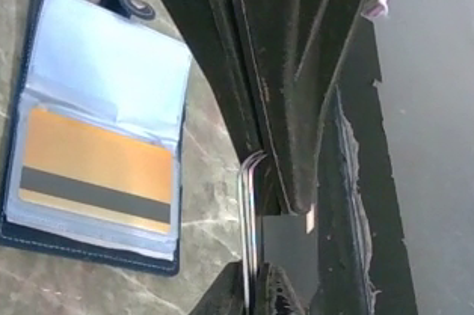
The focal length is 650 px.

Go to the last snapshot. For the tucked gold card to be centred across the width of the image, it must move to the right.
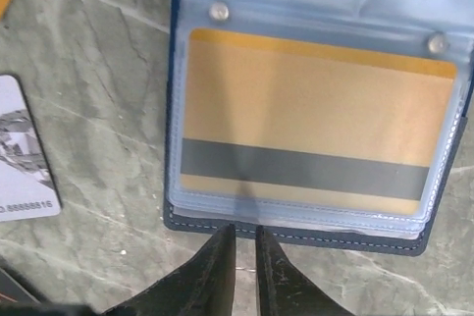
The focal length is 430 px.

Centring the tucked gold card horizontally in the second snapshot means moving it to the left.
